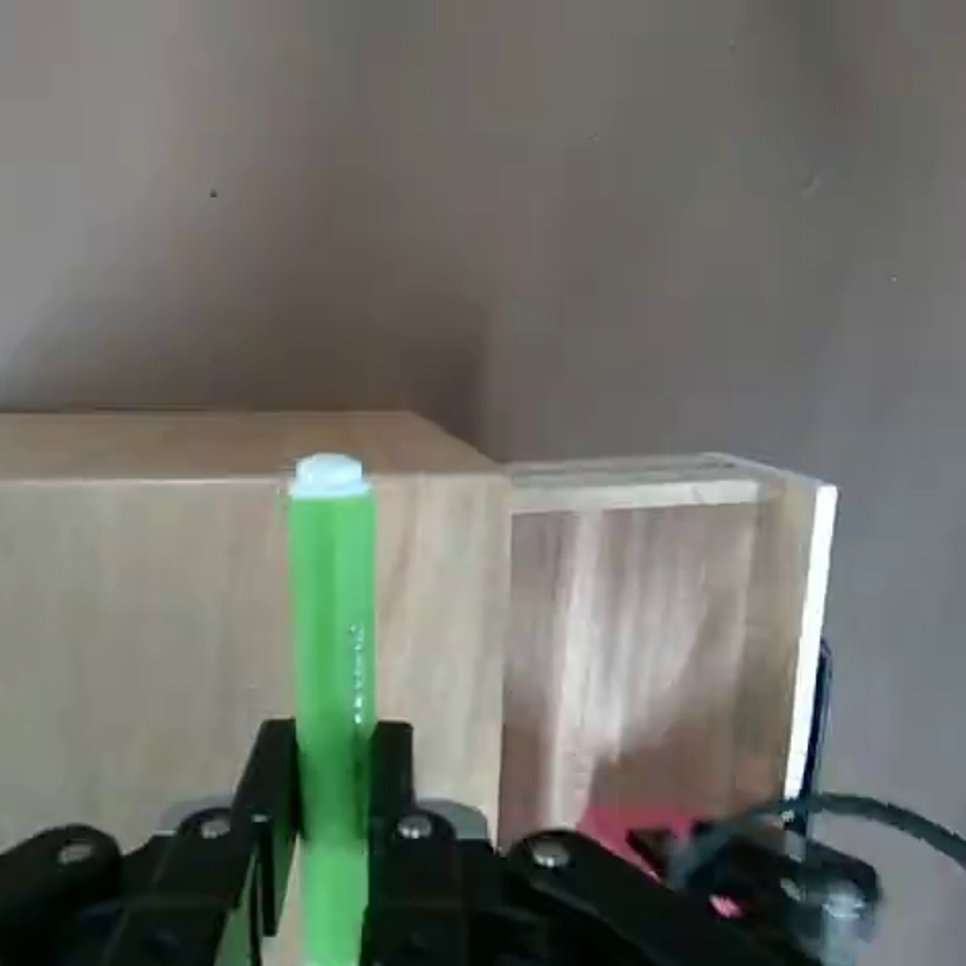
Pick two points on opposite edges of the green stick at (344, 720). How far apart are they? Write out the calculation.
Real span ≈ 1.5 cm
Opposite edges: (294, 720), (373, 720)
Span in the image = 373 - 294 = 79 px
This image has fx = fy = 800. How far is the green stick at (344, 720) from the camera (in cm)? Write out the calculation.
Distance = focal length * real span / span in the image = 800 * 1.5 / 79 = 15.2 cm
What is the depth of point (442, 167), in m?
0.422
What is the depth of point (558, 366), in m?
0.451
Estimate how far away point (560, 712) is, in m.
0.383
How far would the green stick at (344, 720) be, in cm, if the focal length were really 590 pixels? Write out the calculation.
Distance = focal length * real span / span in the image = 590 * 1.5 / 79 = 11.2 cm
